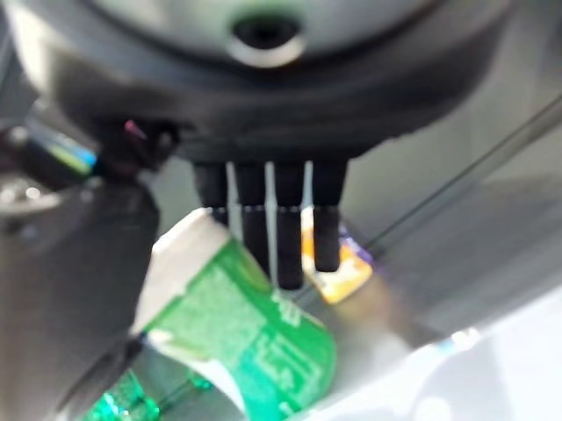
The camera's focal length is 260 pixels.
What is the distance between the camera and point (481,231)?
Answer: 0.115 m
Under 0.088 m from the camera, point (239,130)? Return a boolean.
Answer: true
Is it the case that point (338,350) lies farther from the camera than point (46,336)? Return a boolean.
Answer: true
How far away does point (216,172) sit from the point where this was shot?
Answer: 0.106 m
